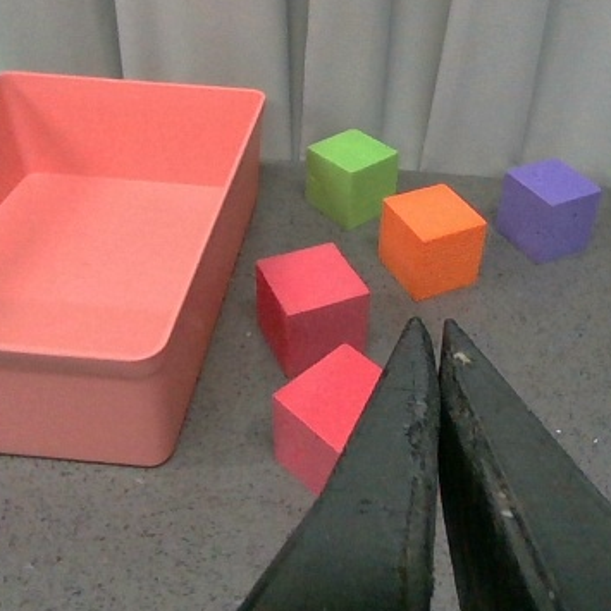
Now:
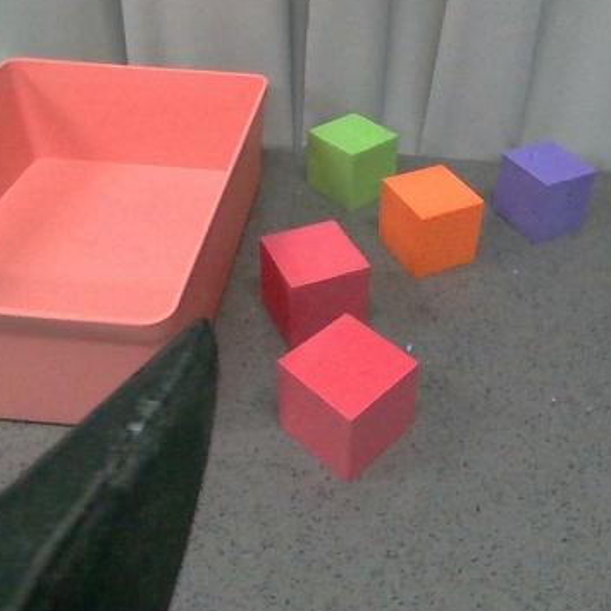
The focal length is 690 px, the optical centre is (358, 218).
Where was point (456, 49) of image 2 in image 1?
[459, 63]
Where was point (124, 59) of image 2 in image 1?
[119, 70]
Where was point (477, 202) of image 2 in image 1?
[480, 223]
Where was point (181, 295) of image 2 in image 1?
[174, 324]
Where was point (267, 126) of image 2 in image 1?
[265, 141]
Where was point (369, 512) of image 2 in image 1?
hidden
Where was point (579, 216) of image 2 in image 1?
[583, 235]
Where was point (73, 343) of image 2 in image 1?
[59, 378]
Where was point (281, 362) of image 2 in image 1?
[277, 396]
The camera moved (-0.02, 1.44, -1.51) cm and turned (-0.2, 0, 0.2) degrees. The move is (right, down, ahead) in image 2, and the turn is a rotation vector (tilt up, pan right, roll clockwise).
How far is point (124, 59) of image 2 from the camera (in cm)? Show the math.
In image 1: (119, 70)
Lens distortion: small
With the camera's turn undone = (119, 70) rotated by (0.2, 0, -0.2) degrees = (118, 68)
Disparity in y = 68 - 59 = 9 px, too small to triangulate
Depth by eye ~ 71.3 cm
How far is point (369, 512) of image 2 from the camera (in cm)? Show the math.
In image 1: hidden, so can't triangulate
Depth by eye ~ 38.1 cm
